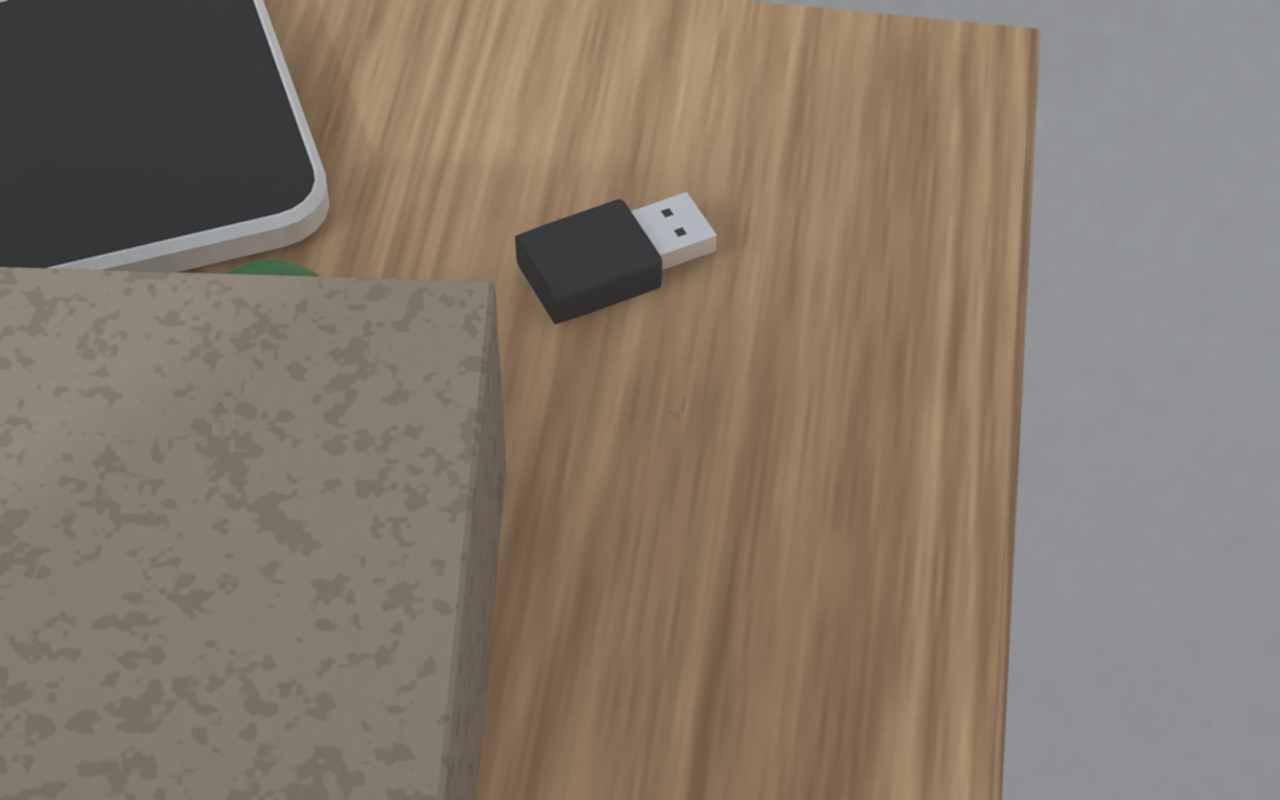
Relative to the spot at pixel (442, 141), how far back does the spot at pixel (1268, 467) sit, in centimeters? Return JSON. Answer: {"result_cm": 93.5}
Relative to the spot at pixel (10, 770), how far back does the USB stick at pixel (610, 253) sit, in centimeters? Return JSON. Answer: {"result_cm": 11.3}
Checking: how far is the spot at pixel (36, 561) from my camera right now, in centimeters? Return JSON. Answer: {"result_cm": 33.6}
Give me the depth of the spot at pixel (151, 673). In centimeters, please. Return JSON. Answer: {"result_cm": 32.4}
